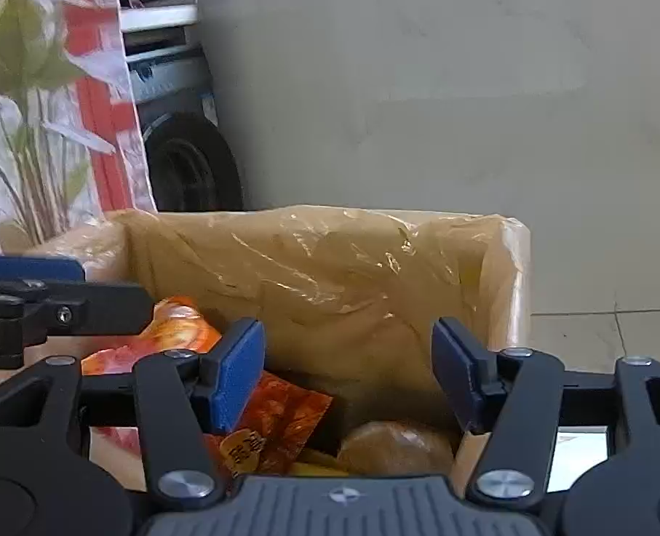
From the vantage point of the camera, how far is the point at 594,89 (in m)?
1.161

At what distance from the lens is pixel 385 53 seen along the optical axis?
128.1cm

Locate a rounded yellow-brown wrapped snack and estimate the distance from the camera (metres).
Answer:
[396, 446], 0.302 metres

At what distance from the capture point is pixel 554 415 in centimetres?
7.5

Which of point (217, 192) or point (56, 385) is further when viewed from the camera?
point (217, 192)

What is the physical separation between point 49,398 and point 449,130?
134.1 cm

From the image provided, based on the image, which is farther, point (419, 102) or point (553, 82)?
point (419, 102)

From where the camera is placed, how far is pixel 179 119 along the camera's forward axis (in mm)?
1250

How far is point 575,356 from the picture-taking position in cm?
128.7

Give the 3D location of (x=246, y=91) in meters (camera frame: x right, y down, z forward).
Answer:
(-0.235, -0.486, 1.433)

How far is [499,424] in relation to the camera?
73mm

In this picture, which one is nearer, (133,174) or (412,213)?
(412,213)

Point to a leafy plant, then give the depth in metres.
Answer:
(7, 50), 0.576 metres

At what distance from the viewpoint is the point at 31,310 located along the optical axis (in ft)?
0.476

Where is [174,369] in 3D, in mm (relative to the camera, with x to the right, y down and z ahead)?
(-27, 18, 92)

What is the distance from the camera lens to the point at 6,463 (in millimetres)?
58

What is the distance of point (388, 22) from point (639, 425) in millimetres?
1341

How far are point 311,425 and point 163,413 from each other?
0.253 meters

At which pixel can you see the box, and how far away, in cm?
(335, 268), 33.1 cm

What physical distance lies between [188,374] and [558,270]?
145.1 centimetres
